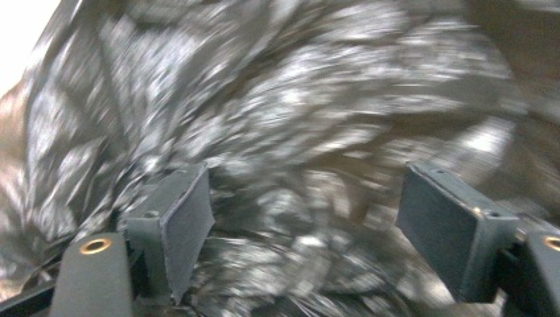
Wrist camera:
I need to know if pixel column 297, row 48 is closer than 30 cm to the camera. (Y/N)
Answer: Y
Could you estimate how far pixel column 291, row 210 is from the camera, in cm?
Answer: In camera coordinates, pixel column 291, row 210 has a depth of 13.1 cm.
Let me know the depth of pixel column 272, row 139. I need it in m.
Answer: In this image, the depth of pixel column 272, row 139 is roughly 0.143 m.
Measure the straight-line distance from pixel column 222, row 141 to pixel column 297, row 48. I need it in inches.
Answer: From pixel column 222, row 141 to pixel column 297, row 48 it is 2.6 in.
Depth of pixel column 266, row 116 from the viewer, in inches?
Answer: Pixel column 266, row 116 has a depth from the camera of 5.8 in.
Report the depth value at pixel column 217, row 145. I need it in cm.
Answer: Pixel column 217, row 145 is at a depth of 13.6 cm.
